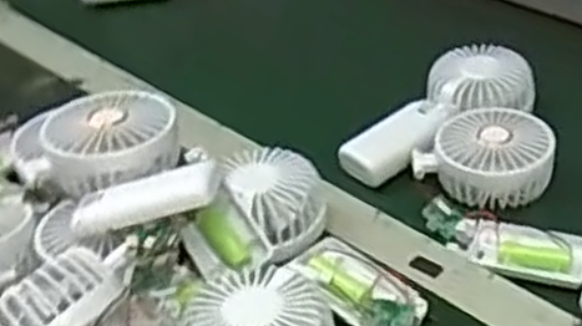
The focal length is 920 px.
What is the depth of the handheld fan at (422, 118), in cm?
74.9
